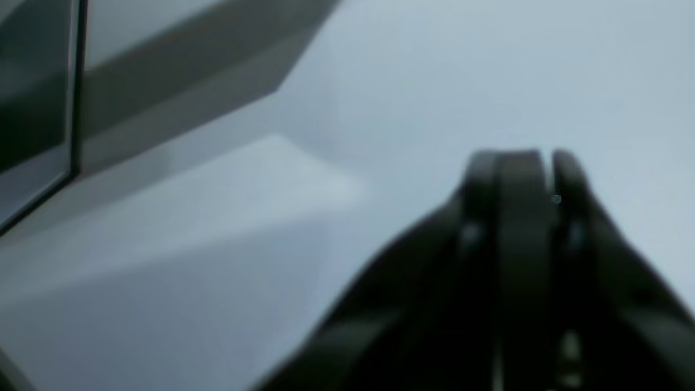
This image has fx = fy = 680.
| camera range to the point at x=538, y=42 (mm) | 316 |
| Euclidean distance the point at x=693, y=380 to the point at x=102, y=237 (mm) | 528 |
| the point at x=102, y=237 depth (from camera) (mm) | 549 |
